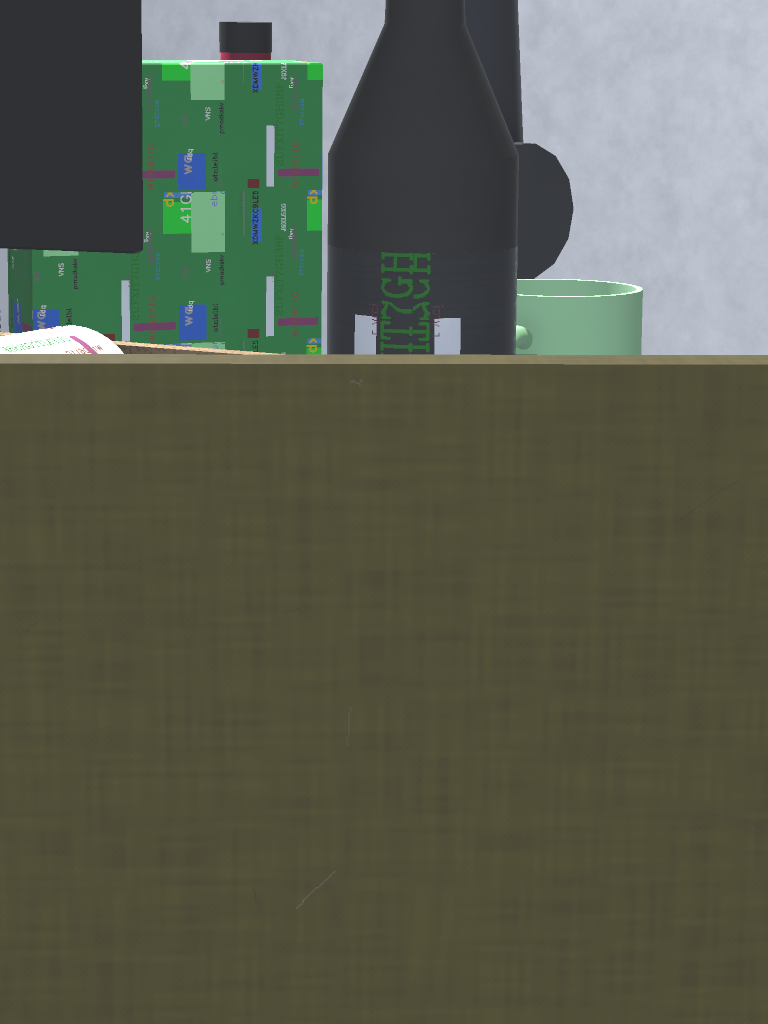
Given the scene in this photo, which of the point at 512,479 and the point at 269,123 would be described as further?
the point at 269,123

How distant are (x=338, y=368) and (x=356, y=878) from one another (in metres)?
0.144

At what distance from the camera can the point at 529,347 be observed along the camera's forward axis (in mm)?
1341

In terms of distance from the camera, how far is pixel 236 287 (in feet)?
4.948

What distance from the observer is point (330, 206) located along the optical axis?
1112 mm

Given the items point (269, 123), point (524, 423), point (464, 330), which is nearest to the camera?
point (524, 423)

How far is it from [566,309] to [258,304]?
0.237 meters

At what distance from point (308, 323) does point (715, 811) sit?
771 mm

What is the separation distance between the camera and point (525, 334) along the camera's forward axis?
1332mm

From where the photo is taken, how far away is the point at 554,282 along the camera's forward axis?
4.635 feet

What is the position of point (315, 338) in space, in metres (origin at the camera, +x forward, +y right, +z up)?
(1.529, -0.037, 0.094)

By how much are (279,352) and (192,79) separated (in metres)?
0.154

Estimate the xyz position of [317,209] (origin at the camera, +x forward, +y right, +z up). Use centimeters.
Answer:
(151.6, -3.6, 16.3)

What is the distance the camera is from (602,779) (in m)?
0.786

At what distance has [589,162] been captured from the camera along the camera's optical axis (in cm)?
513.3

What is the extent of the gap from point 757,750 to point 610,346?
57.7cm

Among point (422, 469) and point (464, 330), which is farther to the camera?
point (464, 330)

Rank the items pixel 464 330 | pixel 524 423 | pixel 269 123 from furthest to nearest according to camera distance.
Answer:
pixel 269 123, pixel 464 330, pixel 524 423

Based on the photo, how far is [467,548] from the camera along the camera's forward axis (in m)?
0.772

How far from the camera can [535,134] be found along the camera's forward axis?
520.6cm

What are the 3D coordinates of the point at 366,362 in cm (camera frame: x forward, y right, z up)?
(76.4, -0.5, 4.1)

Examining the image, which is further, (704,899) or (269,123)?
(269,123)

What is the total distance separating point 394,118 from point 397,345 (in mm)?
88
